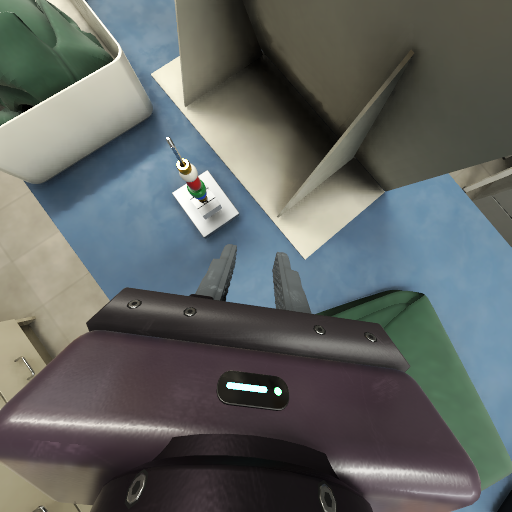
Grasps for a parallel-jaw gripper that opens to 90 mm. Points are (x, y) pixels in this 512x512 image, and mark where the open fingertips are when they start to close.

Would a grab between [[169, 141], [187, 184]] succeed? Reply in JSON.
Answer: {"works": true}

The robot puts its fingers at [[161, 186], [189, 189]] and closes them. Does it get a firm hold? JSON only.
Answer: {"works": false, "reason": "misses"}

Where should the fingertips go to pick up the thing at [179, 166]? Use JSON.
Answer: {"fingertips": [[159, 172], [205, 158]]}

